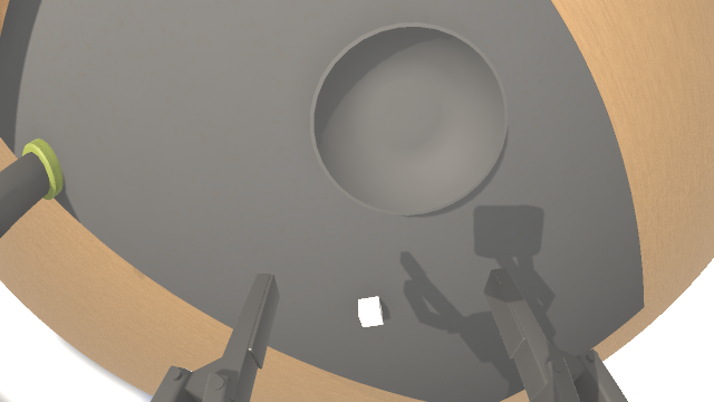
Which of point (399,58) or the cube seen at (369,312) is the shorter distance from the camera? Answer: Of point (399,58) and the cube seen at (369,312), the one in front from the camera's view is point (399,58).
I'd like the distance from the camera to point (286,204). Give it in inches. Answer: The camera sees point (286,204) at a depth of 11.6 inches.
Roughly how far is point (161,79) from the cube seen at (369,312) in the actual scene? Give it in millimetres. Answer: Point (161,79) and the cube seen at (369,312) sit about 348 millimetres from each other.
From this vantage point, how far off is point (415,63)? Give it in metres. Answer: In camera coordinates, point (415,63) has a depth of 0.218 metres.
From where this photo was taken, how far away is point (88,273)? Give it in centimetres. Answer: Along the camera's viewing axis, point (88,273) is 146.3 centimetres out.
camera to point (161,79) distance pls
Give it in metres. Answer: Looking through the camera, point (161,79) is about 0.219 metres away.
